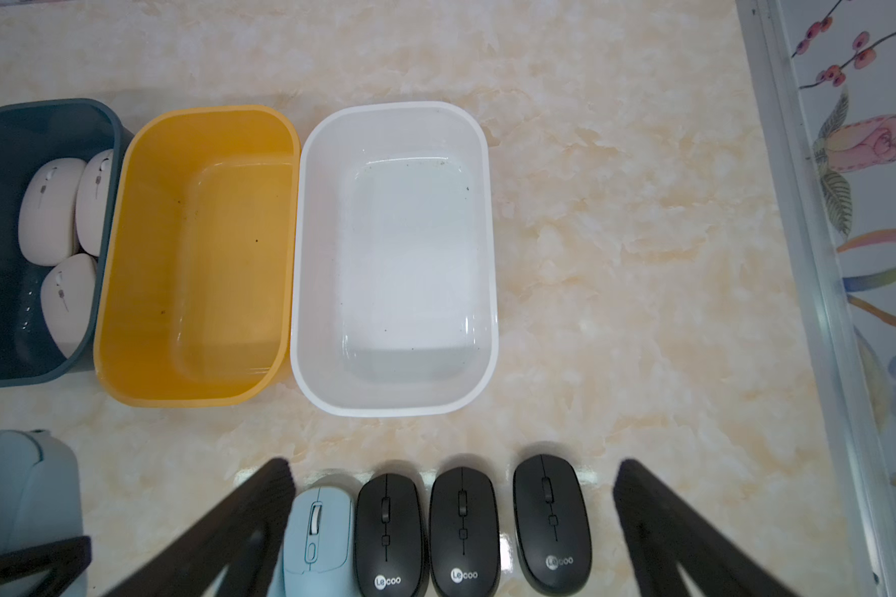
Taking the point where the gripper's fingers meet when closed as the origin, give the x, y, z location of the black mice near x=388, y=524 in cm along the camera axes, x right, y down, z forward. -5.3, 12.6, 18.0
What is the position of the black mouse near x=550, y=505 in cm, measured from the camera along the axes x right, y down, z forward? 7.8, 16.0, 27.1
